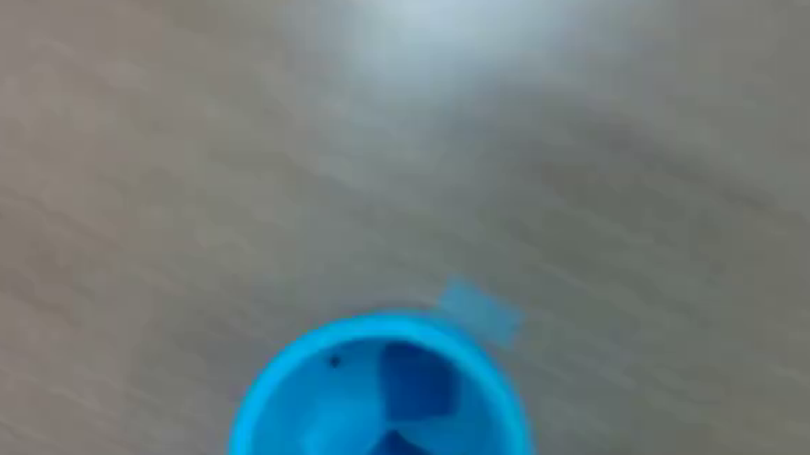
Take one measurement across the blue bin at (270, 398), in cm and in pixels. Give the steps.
Real size ≈ 9.6 cm
Edge pixels: (231, 434), (529, 434)
Size in the image = 529 − 231 = 298 px
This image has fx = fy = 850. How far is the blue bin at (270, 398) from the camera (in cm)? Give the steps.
Distance = focal length × real size / size in the image = 850 × 9.6 / 298 = 27.4 cm
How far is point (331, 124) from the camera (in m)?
0.33
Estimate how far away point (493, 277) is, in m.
0.34
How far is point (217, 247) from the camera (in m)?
0.34
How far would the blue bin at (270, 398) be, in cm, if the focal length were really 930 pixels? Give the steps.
Distance = focal length × real size / size in the image = 930 × 9.6 / 298 = 30.0 cm
